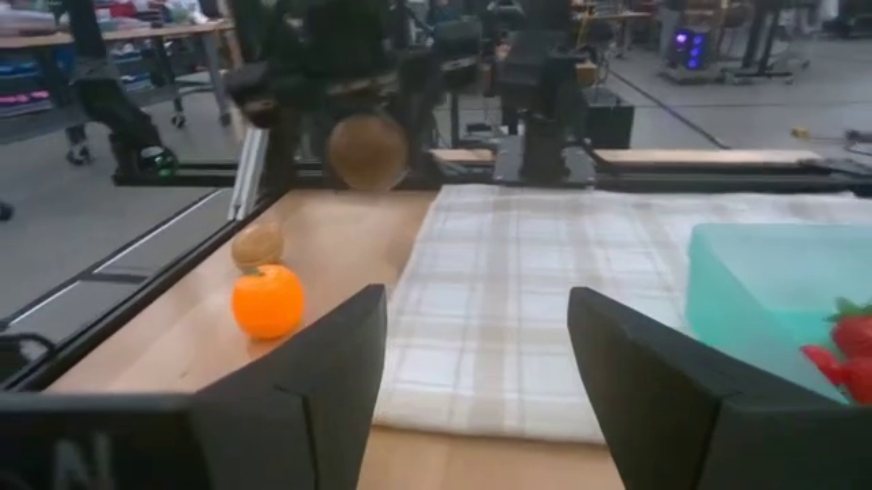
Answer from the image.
Camera view: the checked cloth at [515, 244] left or right of the gripper?
right
How far in the gripper's pointing direction does the checked cloth at [515, 244] lie beyond the fingertips, in mm?
315
